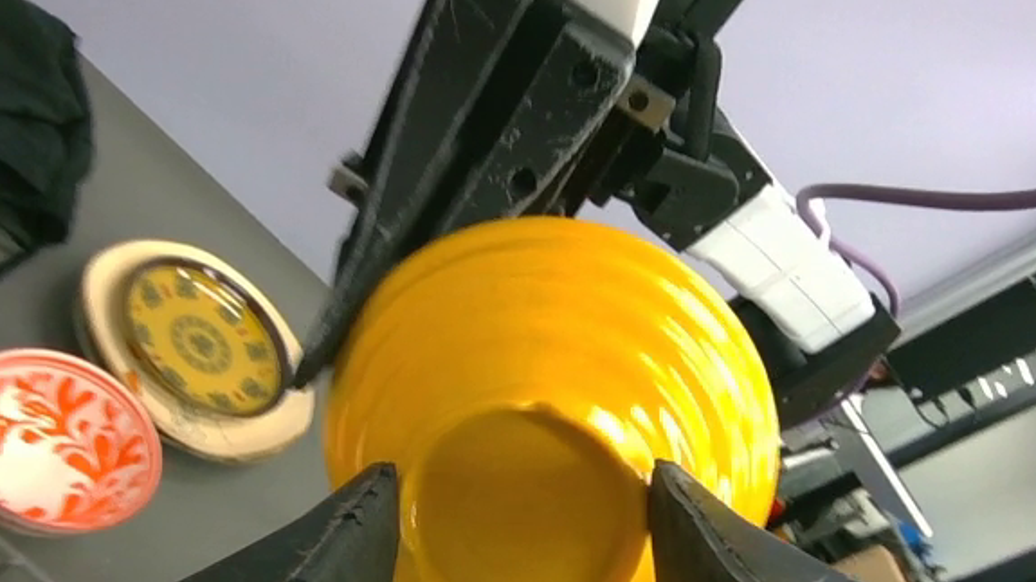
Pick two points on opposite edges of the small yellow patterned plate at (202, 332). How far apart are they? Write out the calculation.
Physical size: about 14.7 cm
Edge pixels: (136, 270), (272, 407)
Apparent size = sqrt((272 - 136)^2 + (407 - 270)^2) = 193 px
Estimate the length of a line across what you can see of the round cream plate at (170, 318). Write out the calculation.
Physical size: about 19.8 cm
Edge pixels: (107, 249), (287, 446)
Apparent size = sqrt((287 - 107)^2 + (446 - 249)^2) = 267 px
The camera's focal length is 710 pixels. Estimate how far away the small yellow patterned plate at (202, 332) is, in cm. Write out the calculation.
Distance from the camera = focal length * physical size / apparent size = 710 * 14.7 / 193 = 54.1 cm
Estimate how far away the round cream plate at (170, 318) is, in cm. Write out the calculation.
Distance from the camera = focal length * physical size / apparent size = 710 * 19.8 / 267 = 52.7 cm
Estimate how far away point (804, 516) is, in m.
4.740
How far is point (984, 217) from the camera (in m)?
0.806
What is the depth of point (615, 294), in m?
0.157
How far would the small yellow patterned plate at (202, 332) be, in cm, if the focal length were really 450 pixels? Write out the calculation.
Distance from the camera = focal length * physical size / apparent size = 450 * 14.7 / 193 = 34.3 cm
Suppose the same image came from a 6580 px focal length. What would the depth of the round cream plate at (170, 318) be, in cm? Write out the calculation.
Distance from the camera = focal length * physical size / apparent size = 6580 * 19.8 / 267 = 488.0 cm
